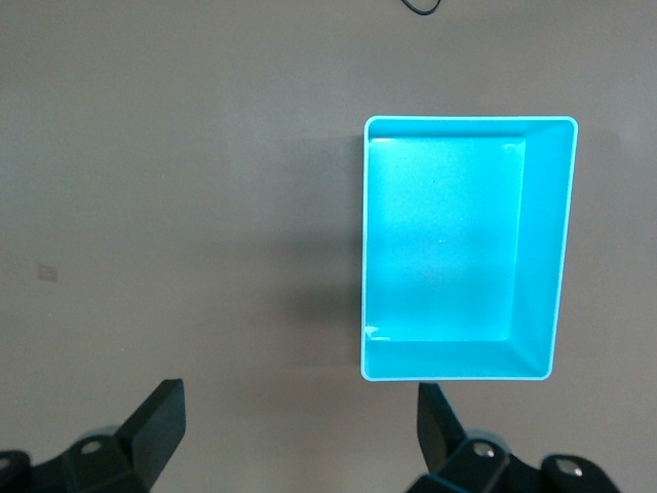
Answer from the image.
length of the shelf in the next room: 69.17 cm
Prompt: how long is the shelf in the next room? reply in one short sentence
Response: the shelf in the next room is 69.17 cm long.

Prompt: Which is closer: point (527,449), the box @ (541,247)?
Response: That's the box @ (541,247).

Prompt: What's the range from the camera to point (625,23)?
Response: It's roughly 0.519 m from the lens.

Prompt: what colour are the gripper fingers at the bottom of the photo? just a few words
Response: black or very dark

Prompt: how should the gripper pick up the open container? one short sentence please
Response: pinch one of its side walls at the rim and lift slowly so it doesn't tip.

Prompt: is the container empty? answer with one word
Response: yes

